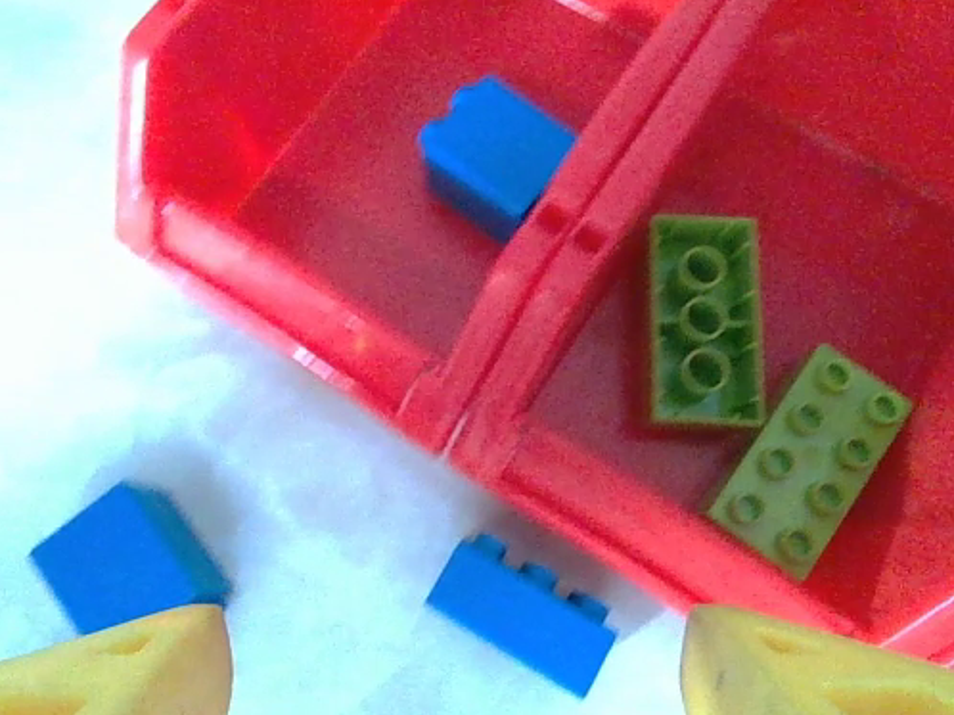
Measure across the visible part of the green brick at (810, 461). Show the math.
Actual size: about 3.2 cm
Opposite edges: (763, 430), (859, 494)
Apparent size = sqrt((859 - 763)^2 + (494 - 430)^2) = 115 px
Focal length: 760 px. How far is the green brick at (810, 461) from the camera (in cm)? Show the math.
Distance from the camera = focal length * actual size / apparent size = 760 * 3.2 / 115 = 21.1 cm
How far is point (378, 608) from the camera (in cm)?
22.8
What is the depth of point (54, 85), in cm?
27.7
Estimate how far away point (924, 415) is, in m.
0.215
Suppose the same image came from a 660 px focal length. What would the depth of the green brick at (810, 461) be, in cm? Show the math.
Distance from the camera = focal length * actual size / apparent size = 660 * 3.2 / 115 = 18.4 cm
